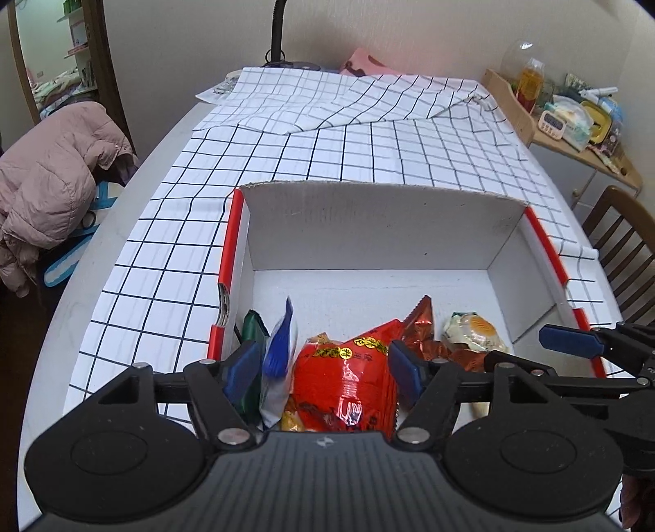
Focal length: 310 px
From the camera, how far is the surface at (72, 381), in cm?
21.6
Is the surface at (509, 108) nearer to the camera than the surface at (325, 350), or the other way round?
surface at (325, 350)
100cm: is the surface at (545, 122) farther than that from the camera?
No.
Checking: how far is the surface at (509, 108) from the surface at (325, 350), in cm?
81.8
